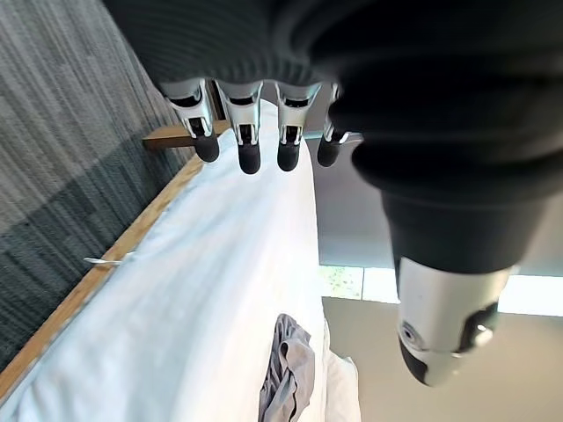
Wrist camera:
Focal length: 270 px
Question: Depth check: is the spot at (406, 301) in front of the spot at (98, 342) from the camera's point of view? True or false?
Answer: True

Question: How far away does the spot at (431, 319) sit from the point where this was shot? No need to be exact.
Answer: 8 cm

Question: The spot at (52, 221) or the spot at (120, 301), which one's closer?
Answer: The spot at (120, 301)

